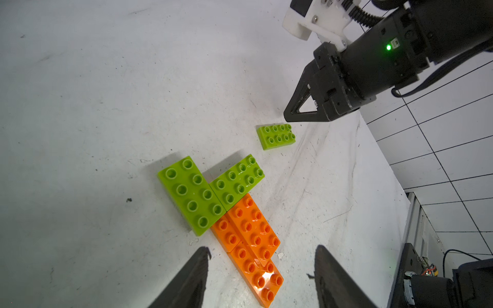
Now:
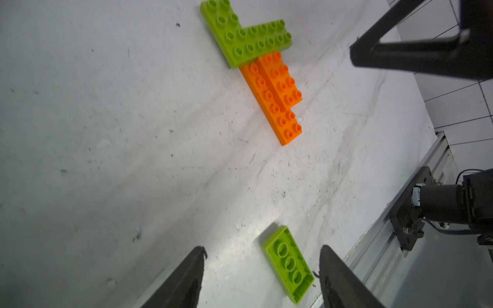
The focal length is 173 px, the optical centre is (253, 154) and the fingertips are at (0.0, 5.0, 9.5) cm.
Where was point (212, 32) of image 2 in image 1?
[172, 198]
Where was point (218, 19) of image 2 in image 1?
[178, 191]
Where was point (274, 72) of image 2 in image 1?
[245, 226]
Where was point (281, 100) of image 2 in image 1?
[255, 255]
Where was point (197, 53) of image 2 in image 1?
[153, 229]
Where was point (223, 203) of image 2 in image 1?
out of view
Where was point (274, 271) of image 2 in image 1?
out of view
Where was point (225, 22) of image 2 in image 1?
[186, 191]
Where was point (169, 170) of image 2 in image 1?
out of view
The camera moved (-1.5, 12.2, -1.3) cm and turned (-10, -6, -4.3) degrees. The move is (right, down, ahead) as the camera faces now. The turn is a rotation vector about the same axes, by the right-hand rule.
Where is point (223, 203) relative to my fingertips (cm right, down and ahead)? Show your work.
Match in image 1: out of view, so can't triangulate
Depth by eye ≈ 16.5 cm
Right of the camera ≈ -2.9 cm
Down from the camera ≈ 4.4 cm
From the fingertips = (right, down, depth) − fingertips = (-2.9, 4.4, 16.5) − (0.0, 5.0, 9.5) = (-2.9, -0.6, 7.0) cm
Between the fingers? no
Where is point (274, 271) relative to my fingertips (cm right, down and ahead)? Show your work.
Match in image 1: out of view, so can't triangulate
Depth by eye ≈ 18.0 cm
Right of the camera ≈ 2.1 cm
Down from the camera ≈ 11.4 cm
From the fingertips = (right, down, depth) − fingertips = (2.1, 11.4, 18.0) − (0.0, 5.0, 9.5) = (2.1, 6.4, 8.5) cm
Between the fingers? no
